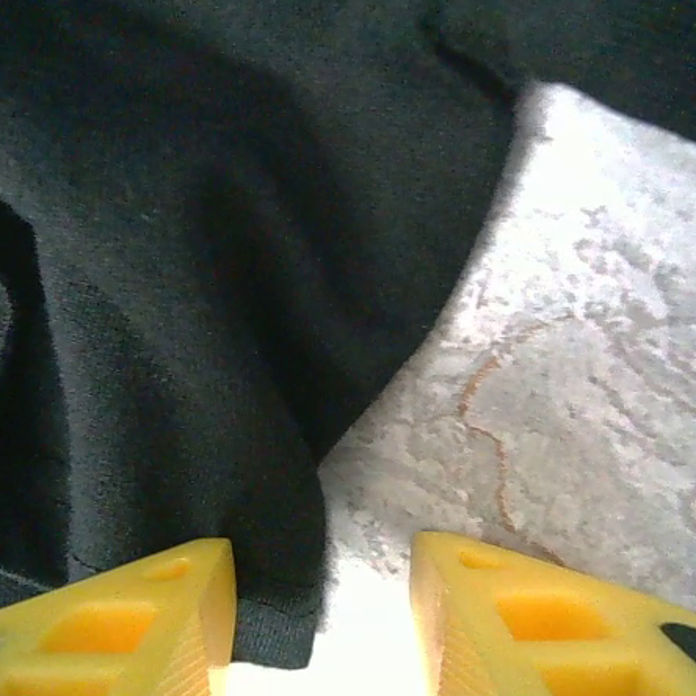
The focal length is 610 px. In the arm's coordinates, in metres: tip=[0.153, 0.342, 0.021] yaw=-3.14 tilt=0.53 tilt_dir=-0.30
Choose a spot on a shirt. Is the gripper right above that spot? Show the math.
Shirt: at (157, 190)
Going straight down, the gripper lands at: (338, 544)
Offset right in the image ≈ -0.018 m
Offset up in the image ≈ 0.056 m
Image right, in the arm's axes = (cos(yaw), sin(yaw)) = (cos(-3.14), sin(-3.14)) = (-1.000, -0.002)
Image up, in the arm's axes = (-sin(yaw), cos(yaw)) = (0.002, -1.000)
Move = offset right × image right + offset up × image up = -0.018 × (-1.000, -0.002) + 0.056 × (0.002, -1.000) = (0.018, -0.056) m
Goal = tip + move = (0.153, 0.342) + (0.018, -0.056) = (0.171, 0.286) m
Distance to move = √(0.018² + (-0.056)²) = 0.059 m
Lined up (within 0.02 m)? 0.059 ≥ 0.02, so no
